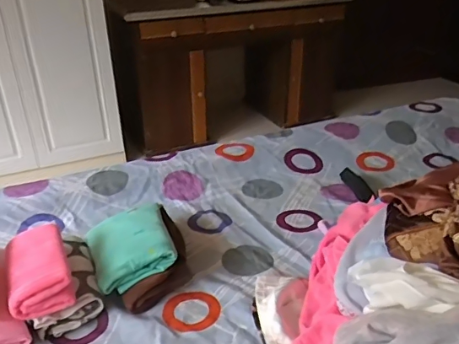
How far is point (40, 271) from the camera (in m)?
0.728
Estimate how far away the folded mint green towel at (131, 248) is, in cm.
86.6
